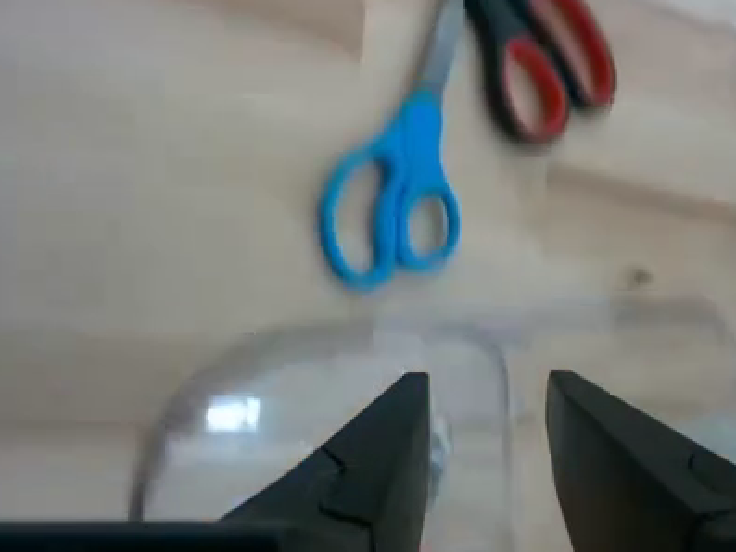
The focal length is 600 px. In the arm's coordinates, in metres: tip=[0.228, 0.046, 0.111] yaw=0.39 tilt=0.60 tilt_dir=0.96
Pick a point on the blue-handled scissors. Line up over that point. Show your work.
Blue-handled scissors: pixel (405, 147)
Where the gripper would land: (288, 330)
Offset right in the image ≈ 0.045 m
Offset up in the image ≈ 0.071 m
Image right, in the arm's axes = (cos(yaw), sin(yaw)) = (cos(0.39), sin(0.39)) = (0.925, 0.380)
Image up, in the arm's axes = (-sin(yaw), cos(yaw)) = (-0.380, 0.925)
Move = offset right × image right + offset up × image up = 0.045 × (0.925, 0.380) + 0.071 × (-0.380, 0.925) = (0.015, 0.083) m
Goal = tip + move = (0.228, 0.046) + (0.015, 0.083) = (0.243, 0.129) m
Distance to move = √(0.015² + 0.083²) = 0.084 m
Already lined up (within 0.02 m)? 0.084 ≥ 0.02, so no
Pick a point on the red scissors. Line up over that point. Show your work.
Red scissors: pixel (540, 36)
Where the gripper would land: (288, 330)
Offset right in the image ≈ 0.113 m
Offset up in the image ≈ 0.127 m
Image right, in the arm's axes = (cos(yaw), sin(yaw)) = (cos(0.39), sin(0.39)) = (0.925, 0.380)
Image up, in the arm's axes = (-sin(yaw), cos(yaw)) = (-0.380, 0.925)
Move = offset right × image right + offset up × image up = 0.113 × (0.925, 0.380) + 0.127 × (-0.380, 0.925) = (0.056, 0.160) m
Goal = tip + move = (0.228, 0.046) + (0.056, 0.160) = (0.284, 0.206) m
Distance to move = √(0.056² + 0.160²) = 0.170 m
Already lined up (within 0.02 m)? 0.170 ≥ 0.02, so no
